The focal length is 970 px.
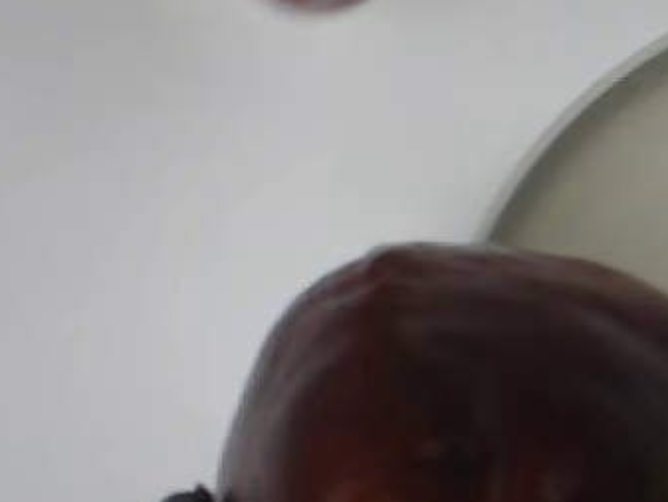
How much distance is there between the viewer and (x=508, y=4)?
0.892 feet

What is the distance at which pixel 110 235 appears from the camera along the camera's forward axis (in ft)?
0.924

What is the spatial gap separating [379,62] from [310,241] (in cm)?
5.4

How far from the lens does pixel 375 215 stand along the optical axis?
0.884 feet

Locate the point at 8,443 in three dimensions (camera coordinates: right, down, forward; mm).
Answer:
(-87, 53, 277)

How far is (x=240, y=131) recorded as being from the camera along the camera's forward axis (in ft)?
0.918

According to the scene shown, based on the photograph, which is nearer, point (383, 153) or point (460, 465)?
point (460, 465)

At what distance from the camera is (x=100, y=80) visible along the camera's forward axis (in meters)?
0.289

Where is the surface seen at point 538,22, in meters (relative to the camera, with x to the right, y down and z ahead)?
(0.057, -0.063, 0.270)

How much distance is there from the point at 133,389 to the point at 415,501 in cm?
19.5

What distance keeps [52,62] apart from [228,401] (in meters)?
0.108

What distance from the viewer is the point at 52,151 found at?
28.8cm

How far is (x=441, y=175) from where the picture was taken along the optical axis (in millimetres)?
268

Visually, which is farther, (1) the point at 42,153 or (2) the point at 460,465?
(1) the point at 42,153

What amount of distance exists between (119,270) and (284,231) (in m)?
0.047

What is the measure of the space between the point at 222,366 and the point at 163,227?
4.2cm

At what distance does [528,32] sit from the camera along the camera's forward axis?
27.0cm

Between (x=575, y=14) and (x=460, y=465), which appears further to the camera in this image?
(x=575, y=14)

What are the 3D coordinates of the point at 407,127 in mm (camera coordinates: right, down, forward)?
(20, -34, 272)

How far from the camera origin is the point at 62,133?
0.288 m

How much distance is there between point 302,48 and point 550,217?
86 millimetres
